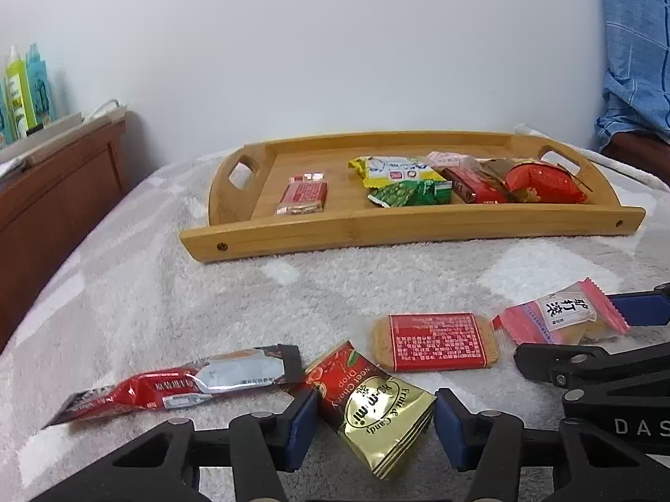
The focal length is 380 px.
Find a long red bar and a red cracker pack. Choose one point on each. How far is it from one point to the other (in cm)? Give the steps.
Long red bar: at (181, 384), depth ≈ 16.3 cm
Red cracker pack: at (434, 340), depth ≈ 19.6 cm
Difference across the image ≈ 12.5 cm
Depth difference = 19.6 - 16.3 = 3.3 cm
Distance = √(difference across the image² + depth difference²) = √(12.5² + 3.3²) = 12.9 cm
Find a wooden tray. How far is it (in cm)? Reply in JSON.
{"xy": [411, 232], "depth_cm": 26.4}
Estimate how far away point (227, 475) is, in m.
0.147
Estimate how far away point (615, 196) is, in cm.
28.9
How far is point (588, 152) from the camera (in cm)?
52.1
